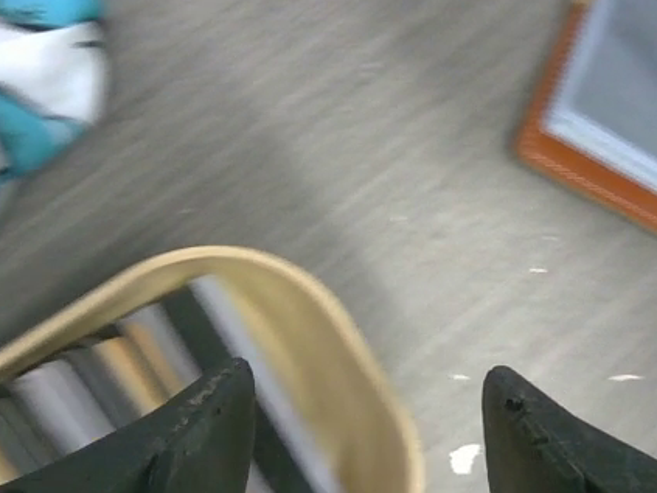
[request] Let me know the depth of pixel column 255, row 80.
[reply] 0.213 m
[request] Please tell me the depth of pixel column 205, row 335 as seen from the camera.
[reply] 0.195 m
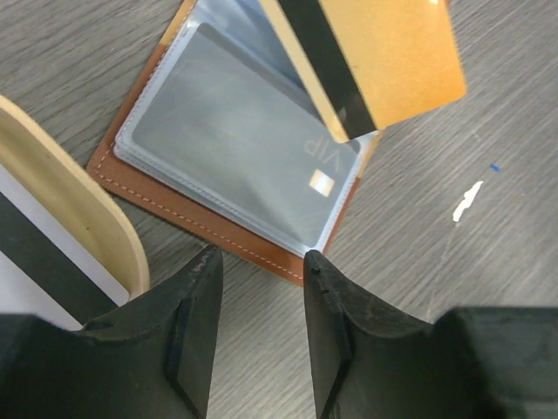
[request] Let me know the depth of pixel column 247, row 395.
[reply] 0.167 m
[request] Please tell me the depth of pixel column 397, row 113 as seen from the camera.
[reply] 0.148 m
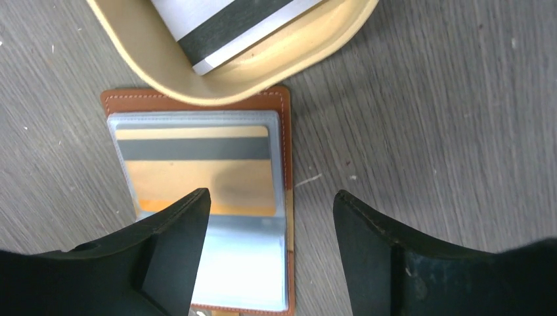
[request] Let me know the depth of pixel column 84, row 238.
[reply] 0.208 m
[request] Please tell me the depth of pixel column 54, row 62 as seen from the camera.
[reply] 0.158 m
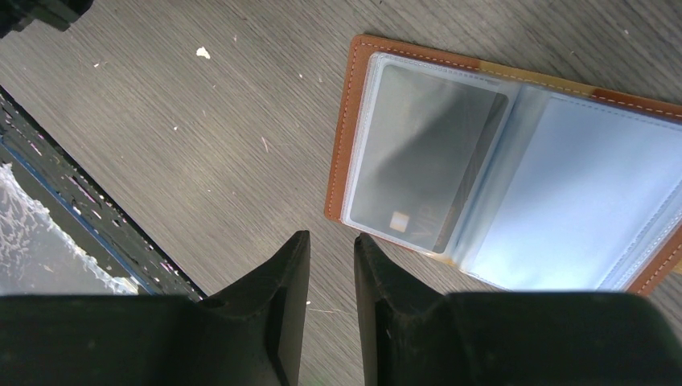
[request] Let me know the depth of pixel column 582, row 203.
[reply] 0.142 m
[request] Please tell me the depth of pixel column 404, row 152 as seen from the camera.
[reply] 0.166 m
